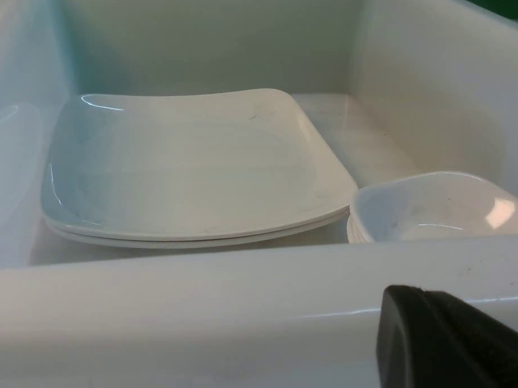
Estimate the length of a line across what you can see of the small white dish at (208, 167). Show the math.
Actual span ≈ 24.9 cm
Edges: (45, 170), (339, 161)
Apparent span = √((339 − 45)² + (170 − 161)²) = 294 px
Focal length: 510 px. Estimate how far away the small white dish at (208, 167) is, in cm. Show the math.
Depth = focal length × actual span / apparent span = 510 × 24.9 / 294 = 43.2 cm
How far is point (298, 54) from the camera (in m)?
0.59
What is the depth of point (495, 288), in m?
0.13
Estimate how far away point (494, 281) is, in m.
0.14
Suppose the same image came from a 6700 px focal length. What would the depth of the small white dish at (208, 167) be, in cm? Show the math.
Depth = focal length × actual span / apparent span = 6700 × 24.9 / 294 = 567.4 cm
